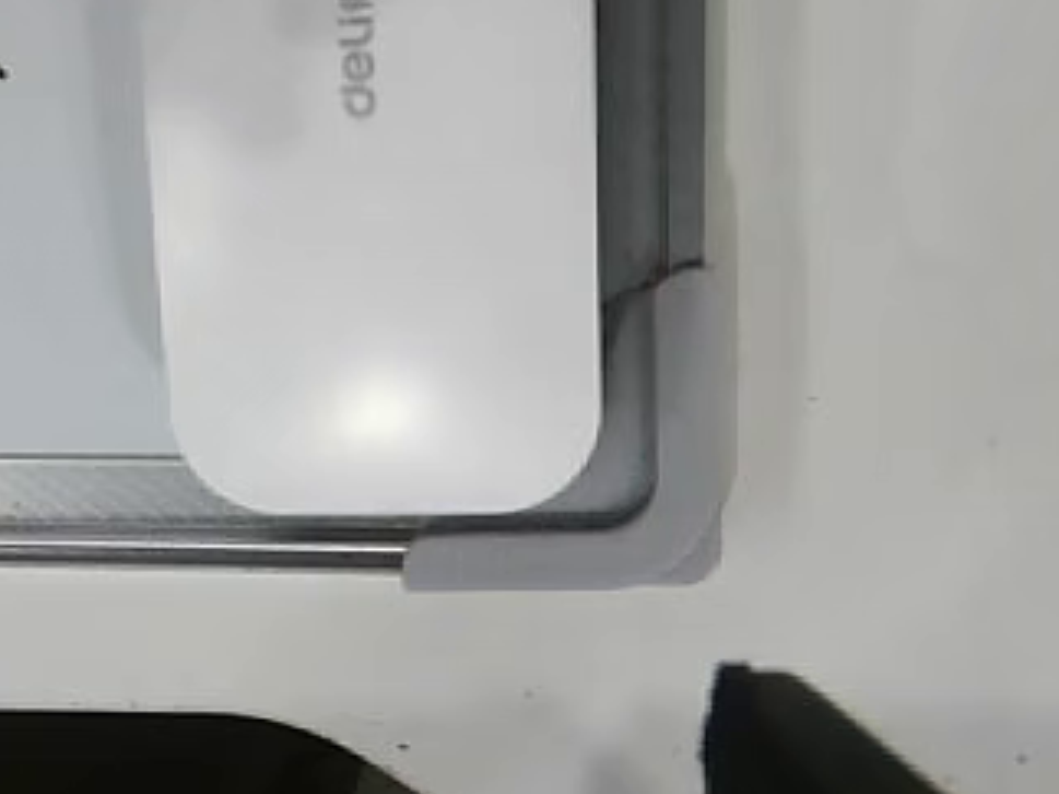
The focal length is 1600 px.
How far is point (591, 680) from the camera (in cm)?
25.8
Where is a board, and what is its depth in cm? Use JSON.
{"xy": [11, 273], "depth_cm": 25.3}
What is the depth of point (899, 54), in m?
0.233
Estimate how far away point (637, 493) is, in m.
0.235
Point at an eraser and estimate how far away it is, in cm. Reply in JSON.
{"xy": [372, 139], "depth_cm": 20.8}
